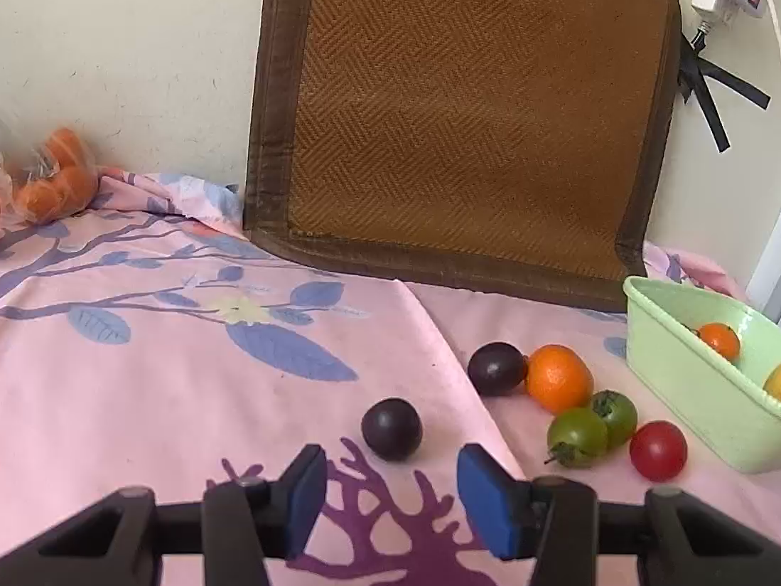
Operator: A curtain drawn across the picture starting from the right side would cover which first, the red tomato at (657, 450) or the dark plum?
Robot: The red tomato.
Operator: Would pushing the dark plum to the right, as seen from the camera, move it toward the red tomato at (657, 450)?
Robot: Yes.
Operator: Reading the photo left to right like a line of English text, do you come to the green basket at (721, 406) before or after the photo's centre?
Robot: After.
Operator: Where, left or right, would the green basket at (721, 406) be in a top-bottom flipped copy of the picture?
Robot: Right.
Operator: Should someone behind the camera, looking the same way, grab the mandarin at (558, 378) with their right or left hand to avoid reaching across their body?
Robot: Right.
